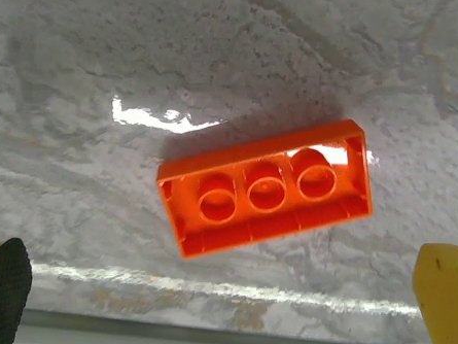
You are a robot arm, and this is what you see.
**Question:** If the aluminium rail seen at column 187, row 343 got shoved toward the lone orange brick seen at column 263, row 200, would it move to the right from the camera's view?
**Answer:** Yes.

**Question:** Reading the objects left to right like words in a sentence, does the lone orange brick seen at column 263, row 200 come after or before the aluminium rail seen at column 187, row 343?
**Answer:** After.

